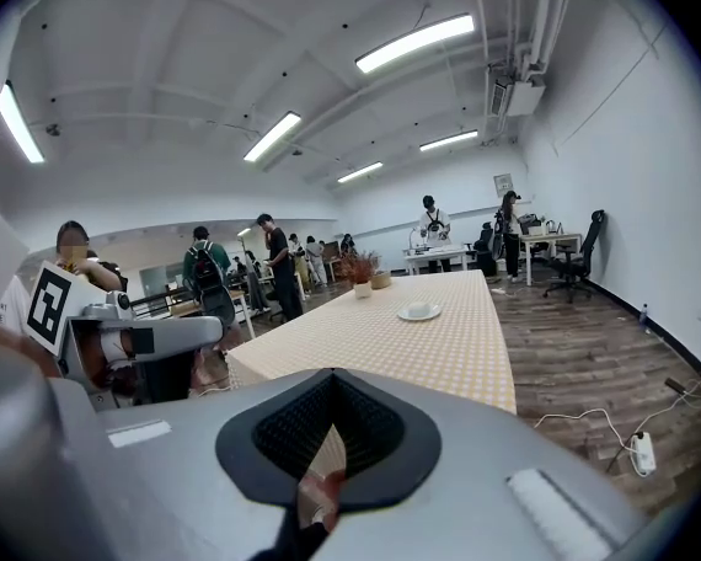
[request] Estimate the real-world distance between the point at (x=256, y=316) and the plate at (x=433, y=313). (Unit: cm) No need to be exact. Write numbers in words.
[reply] Three hundred ninety-three centimetres
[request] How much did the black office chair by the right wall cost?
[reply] The photo doesn't show its price, so I can't tell.
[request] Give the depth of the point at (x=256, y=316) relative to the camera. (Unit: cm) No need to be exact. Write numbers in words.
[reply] Three hundred seventy-one centimetres
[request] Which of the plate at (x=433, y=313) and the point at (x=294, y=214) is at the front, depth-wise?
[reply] The plate at (x=433, y=313)
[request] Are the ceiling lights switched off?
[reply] No, they are on.
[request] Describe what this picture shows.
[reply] A wide-angle view of a white-walled workspace with several people standing around, desks and office chairs, and a long table with a checkered cloth in front of the camera.
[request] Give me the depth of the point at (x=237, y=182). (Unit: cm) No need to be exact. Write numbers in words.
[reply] Three hundred thirty-eight centimetres
